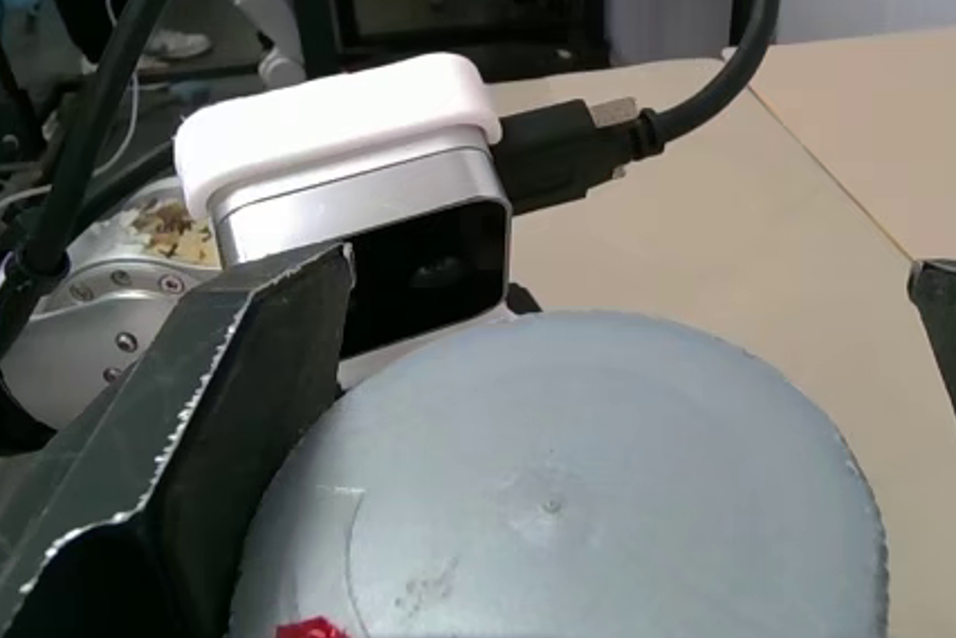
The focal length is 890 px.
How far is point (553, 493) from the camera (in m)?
0.070
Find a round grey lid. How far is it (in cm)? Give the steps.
Position in the image: (609, 488)
Endpoints: (251, 530), (872, 508)
Size in pixels = √((872 − 251)² + (530 − 508)²) = 621 px
Actual size ≈ 4.9 cm
Depth = focal length × actual size ÷ size in pixels = 890 × 4.9 ÷ 621 = 7.0 cm
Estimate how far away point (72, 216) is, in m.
0.151
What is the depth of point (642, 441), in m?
0.073
